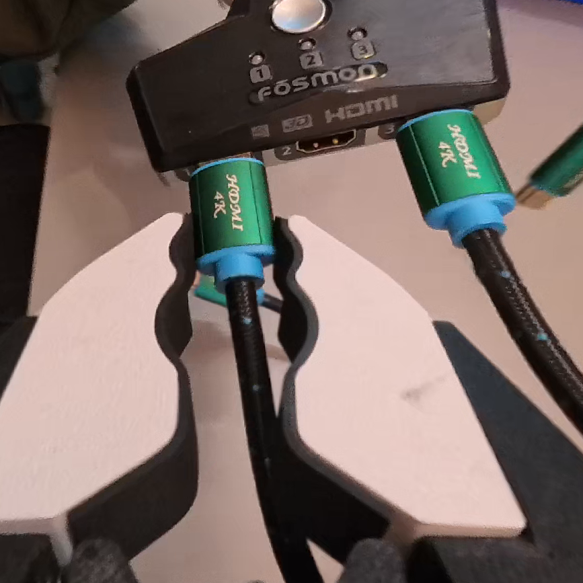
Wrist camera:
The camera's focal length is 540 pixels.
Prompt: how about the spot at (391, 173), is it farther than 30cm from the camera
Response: yes

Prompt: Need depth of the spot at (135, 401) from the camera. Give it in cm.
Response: about 7.8cm

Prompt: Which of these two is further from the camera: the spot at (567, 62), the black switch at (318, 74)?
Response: the spot at (567, 62)

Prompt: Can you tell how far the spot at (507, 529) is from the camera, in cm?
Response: about 6.8cm

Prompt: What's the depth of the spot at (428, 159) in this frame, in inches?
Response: about 5.0in

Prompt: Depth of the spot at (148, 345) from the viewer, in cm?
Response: about 8.7cm

